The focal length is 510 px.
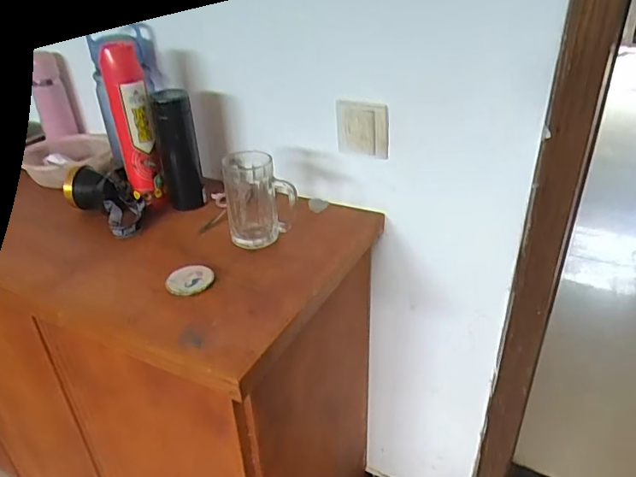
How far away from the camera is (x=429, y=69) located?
660 mm

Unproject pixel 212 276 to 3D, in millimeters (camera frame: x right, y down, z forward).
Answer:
(-154, 55, 750)

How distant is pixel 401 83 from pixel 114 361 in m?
0.557

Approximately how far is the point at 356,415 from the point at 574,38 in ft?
2.873

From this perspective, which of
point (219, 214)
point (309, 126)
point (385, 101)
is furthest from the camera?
point (309, 126)

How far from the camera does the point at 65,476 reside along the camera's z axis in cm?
114.6

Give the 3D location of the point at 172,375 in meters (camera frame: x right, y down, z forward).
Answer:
(-0.185, 0.174, 0.653)

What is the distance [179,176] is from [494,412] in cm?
78.4

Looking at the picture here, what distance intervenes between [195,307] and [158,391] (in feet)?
0.424

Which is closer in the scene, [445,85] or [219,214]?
[445,85]

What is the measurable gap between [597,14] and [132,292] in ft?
2.369

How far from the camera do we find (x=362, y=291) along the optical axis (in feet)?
3.278

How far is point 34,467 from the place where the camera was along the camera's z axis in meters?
1.244

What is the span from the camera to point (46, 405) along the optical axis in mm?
1021

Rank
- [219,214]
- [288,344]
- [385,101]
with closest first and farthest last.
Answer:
[288,344]
[385,101]
[219,214]

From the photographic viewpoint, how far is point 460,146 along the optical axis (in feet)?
3.305

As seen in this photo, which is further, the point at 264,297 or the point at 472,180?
the point at 472,180

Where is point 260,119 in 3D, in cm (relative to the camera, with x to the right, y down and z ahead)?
(-11.9, -24.7, 106.5)

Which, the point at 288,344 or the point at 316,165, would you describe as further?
the point at 316,165

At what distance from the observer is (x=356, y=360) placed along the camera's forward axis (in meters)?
1.096

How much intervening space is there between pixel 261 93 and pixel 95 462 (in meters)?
0.792

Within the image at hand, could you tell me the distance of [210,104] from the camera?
978 mm

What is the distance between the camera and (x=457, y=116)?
88.3 centimetres
